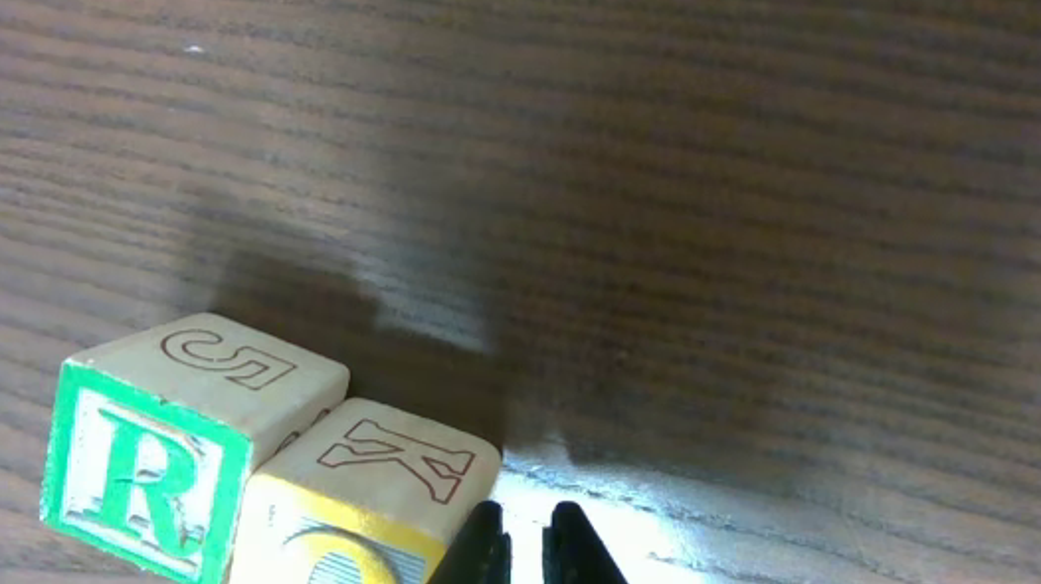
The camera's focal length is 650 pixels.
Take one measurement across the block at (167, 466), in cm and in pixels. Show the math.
Actual size ≈ 4.0 cm
Edges: (130, 558), (229, 318)
Apparent size = sqrt((229 - 130)^2 + (558 - 318)^2) = 260 px
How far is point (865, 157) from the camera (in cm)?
9.0
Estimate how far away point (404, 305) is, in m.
0.108
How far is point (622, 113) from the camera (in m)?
0.095
